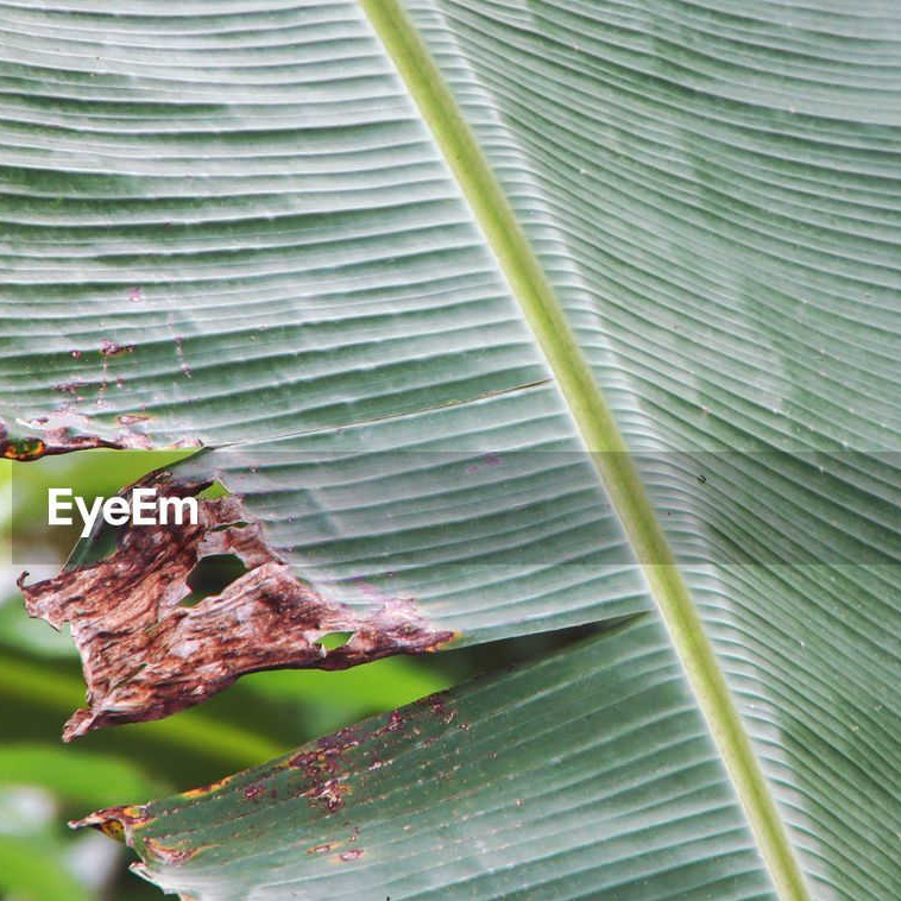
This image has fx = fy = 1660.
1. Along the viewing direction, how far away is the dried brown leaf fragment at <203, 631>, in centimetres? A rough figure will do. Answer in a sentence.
The range from the camera to the dried brown leaf fragment at <203, 631> is 68 centimetres.
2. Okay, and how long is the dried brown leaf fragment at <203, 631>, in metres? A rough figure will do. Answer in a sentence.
The longest side of the dried brown leaf fragment at <203, 631> is approximately 0.17 metres.
